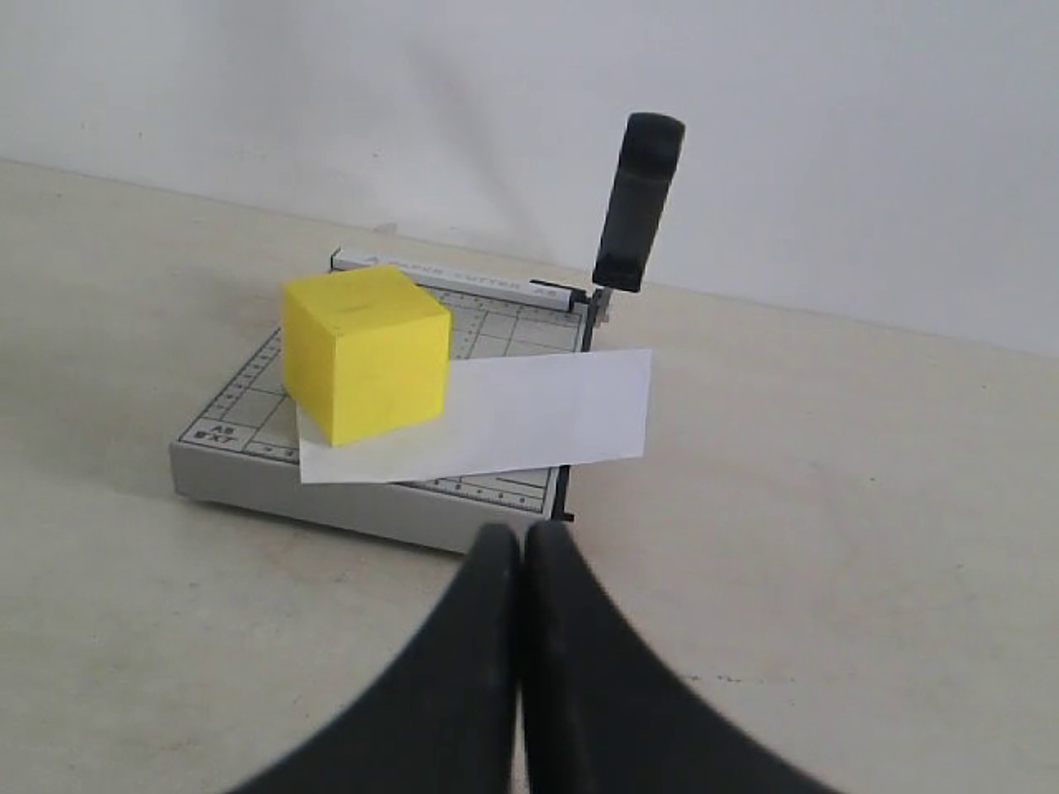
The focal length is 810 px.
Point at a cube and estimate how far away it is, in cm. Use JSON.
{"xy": [366, 334], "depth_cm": 36.2}
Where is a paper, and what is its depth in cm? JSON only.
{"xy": [565, 409], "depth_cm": 43.2}
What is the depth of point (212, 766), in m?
0.29
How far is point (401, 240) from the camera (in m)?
0.70
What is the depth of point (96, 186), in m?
0.72
